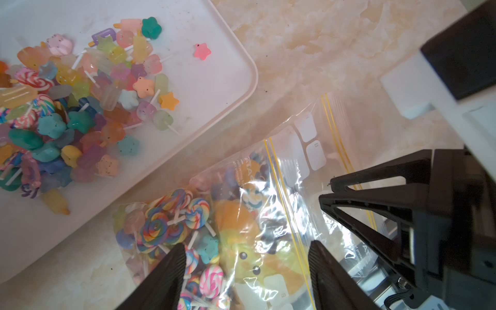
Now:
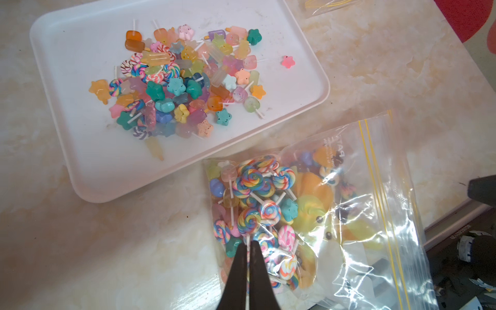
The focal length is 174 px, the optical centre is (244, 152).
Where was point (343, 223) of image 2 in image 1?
[271, 253]
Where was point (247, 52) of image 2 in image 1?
[146, 51]
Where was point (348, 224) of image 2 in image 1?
[277, 253]
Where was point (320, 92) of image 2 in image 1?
[249, 81]
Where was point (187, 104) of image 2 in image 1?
[77, 142]
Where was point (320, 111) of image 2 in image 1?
[253, 105]
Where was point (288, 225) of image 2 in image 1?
[212, 264]
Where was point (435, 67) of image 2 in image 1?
[398, 9]
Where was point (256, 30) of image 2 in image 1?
[151, 19]
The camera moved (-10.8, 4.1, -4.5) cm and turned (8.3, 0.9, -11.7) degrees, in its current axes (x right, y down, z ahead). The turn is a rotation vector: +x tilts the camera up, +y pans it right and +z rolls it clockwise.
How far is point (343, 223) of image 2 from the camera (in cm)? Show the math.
Same point in image 1: (271, 253)
Lens distortion: small, but non-square pixels can throw off triangulation
Depth: about 19.4 cm
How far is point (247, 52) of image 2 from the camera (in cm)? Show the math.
Same point in image 1: (146, 51)
Lens distortion: small, but non-square pixels can throw off triangulation
Depth: about 28.2 cm
